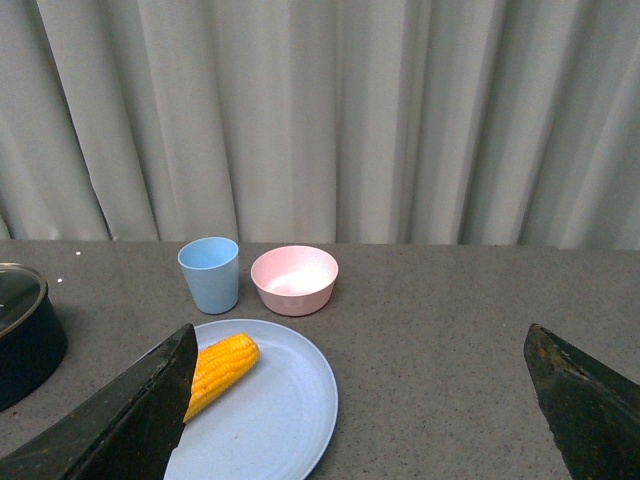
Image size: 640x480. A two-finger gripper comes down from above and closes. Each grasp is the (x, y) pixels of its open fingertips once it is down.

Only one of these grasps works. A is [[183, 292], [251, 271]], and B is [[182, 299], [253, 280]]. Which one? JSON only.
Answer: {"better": "A", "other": "slips"}

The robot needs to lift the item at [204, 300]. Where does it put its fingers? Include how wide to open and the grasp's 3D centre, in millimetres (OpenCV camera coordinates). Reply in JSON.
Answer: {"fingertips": [[180, 290], [249, 273]], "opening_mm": 89, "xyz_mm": [-134, 47, 510]}

